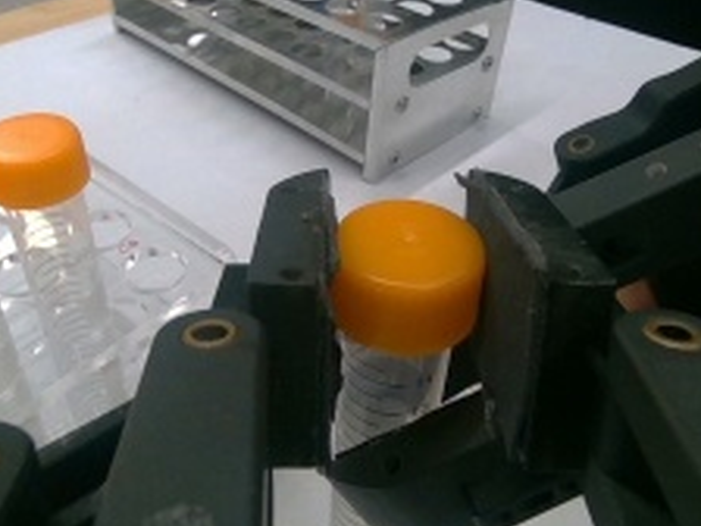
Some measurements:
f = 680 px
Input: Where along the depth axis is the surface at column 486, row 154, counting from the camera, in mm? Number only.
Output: 359
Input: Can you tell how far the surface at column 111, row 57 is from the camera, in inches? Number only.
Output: 17
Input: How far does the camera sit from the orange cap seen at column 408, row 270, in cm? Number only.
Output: 9
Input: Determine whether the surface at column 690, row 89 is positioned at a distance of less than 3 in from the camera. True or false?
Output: False
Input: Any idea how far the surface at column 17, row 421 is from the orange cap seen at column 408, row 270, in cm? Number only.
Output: 11
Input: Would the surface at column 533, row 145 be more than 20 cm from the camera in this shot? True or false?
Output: True
